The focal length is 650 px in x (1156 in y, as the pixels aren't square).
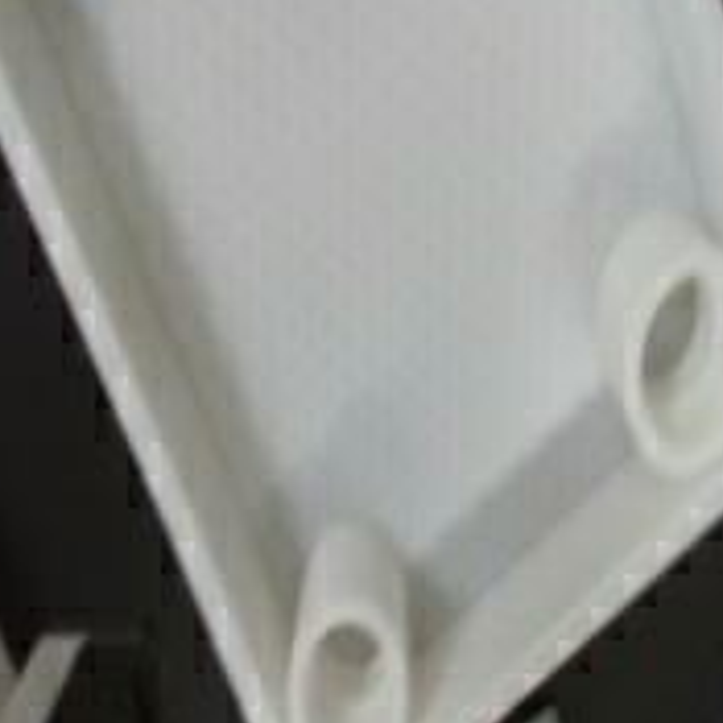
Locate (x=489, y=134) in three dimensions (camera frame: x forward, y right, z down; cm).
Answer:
(17.2, 3.4, -3.4)

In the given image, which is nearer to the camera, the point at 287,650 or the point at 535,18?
the point at 535,18

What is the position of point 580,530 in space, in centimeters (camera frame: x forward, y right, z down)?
(18.3, 6.2, 2.7)

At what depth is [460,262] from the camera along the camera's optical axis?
0.585 feet

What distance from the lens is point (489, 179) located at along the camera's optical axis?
0.571 ft

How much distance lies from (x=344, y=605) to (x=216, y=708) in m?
0.07

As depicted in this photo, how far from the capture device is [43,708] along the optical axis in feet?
0.24

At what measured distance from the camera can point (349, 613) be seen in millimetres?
169

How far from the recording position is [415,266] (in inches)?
7.04

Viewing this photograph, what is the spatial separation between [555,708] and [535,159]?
10.3cm

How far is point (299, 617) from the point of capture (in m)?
0.18

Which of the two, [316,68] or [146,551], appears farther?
[146,551]

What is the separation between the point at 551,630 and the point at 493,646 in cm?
1.8

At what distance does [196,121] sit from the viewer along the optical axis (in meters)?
0.17

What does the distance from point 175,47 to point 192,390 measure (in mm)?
52

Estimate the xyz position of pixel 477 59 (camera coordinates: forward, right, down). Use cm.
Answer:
(16.9, 3.0, -4.5)

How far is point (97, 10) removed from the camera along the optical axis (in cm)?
17.0

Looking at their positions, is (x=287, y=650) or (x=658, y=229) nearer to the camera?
(x=658, y=229)

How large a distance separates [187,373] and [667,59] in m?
0.14

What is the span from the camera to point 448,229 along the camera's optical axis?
17.7 centimetres

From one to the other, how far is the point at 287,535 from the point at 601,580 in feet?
0.29
